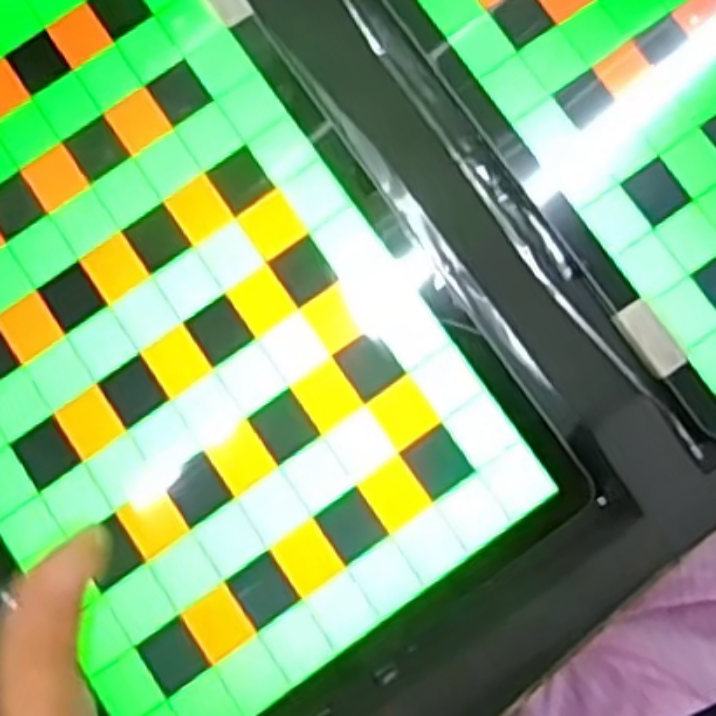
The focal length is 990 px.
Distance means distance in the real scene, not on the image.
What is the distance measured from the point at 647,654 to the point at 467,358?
18.0cm

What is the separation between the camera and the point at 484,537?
0.31 m

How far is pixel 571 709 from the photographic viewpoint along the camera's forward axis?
1.399 ft

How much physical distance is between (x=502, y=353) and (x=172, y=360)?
0.10 m

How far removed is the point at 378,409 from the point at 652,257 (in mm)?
98

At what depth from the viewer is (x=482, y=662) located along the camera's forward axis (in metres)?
0.31

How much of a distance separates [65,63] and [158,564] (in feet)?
0.53

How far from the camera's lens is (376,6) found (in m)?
0.32

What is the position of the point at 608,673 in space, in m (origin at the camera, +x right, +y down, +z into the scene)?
(0.102, 0.124, 0.422)

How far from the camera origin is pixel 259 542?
1.025 feet

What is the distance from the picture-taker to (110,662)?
0.31 m

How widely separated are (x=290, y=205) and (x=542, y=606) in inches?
5.64

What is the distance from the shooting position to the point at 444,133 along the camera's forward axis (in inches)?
12.52

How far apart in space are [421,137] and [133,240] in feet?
0.32

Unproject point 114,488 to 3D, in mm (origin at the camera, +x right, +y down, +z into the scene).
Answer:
(-74, 38, 314)

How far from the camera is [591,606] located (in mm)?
304

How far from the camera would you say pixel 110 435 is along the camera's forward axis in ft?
1.04

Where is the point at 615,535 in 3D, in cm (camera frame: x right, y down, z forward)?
(7.5, 5.0, 29.7)
